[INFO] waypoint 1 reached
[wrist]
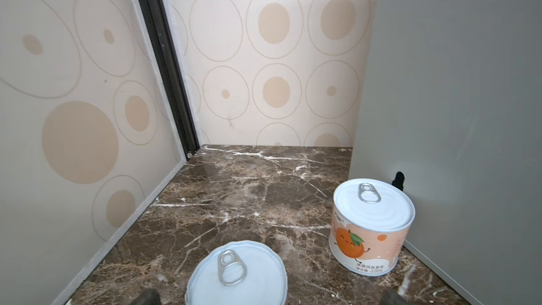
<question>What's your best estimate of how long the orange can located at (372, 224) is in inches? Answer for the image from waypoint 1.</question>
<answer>That's around 3.8 inches.</answer>
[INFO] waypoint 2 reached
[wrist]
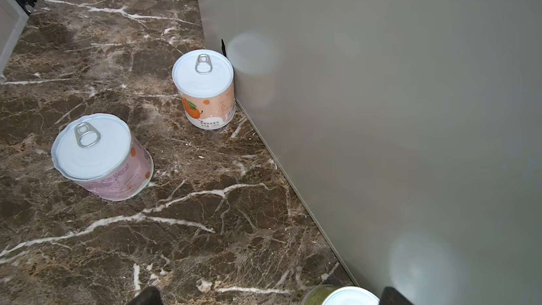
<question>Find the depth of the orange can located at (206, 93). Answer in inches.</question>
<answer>I'd estimate 10.5 inches.</answer>
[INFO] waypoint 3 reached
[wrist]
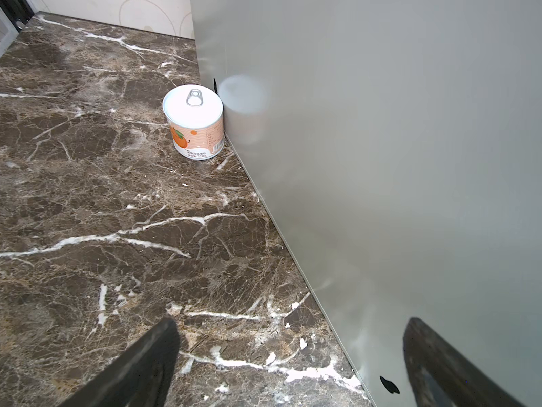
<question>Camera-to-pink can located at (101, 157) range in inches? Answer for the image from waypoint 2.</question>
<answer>8.8 inches or so.</answer>
